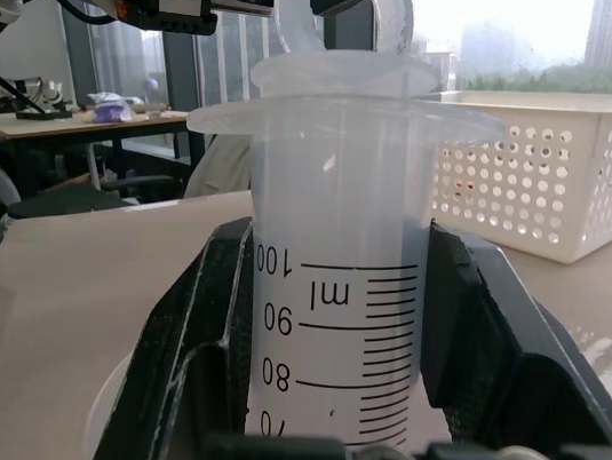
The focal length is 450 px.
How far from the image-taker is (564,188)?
372 mm

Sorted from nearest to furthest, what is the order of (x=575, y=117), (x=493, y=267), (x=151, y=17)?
(x=493, y=267) → (x=151, y=17) → (x=575, y=117)

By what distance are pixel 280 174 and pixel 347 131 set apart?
0.54 inches

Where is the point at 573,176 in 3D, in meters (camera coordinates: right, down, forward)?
(0.212, -0.043, 0.363)

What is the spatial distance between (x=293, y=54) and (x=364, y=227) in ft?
0.108

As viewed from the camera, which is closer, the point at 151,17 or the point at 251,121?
the point at 251,121

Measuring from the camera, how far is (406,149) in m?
0.078

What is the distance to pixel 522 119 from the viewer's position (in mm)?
382

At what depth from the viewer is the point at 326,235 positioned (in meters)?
0.077

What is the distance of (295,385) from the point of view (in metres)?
0.082

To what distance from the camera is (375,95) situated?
0.257ft

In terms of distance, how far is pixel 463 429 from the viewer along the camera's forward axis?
0.234 feet

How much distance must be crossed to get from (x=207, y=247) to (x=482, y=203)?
1.339 feet

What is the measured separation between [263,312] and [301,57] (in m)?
0.046

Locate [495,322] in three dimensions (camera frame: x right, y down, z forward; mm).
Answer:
(27, 13, 66)

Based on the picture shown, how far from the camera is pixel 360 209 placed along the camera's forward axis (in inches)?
3.02

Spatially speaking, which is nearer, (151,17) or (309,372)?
(309,372)

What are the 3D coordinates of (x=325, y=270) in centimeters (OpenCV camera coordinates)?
(0.3, 0.7, 7.7)

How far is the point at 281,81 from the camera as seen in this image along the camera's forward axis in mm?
81

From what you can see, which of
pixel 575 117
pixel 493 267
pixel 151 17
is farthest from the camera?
pixel 575 117

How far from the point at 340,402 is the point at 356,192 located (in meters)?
0.037

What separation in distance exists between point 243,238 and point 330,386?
0.030 meters

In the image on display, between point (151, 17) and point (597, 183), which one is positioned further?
point (597, 183)
